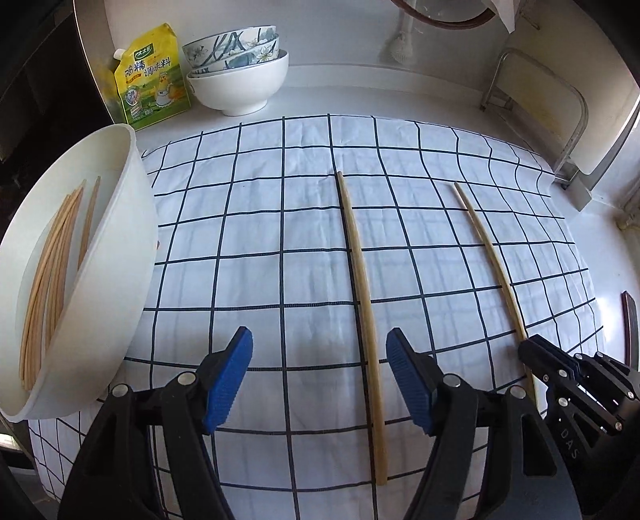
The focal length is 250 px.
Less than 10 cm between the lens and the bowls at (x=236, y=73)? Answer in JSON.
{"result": false}
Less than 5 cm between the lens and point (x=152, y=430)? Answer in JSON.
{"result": false}
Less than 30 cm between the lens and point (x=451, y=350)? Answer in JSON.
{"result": true}
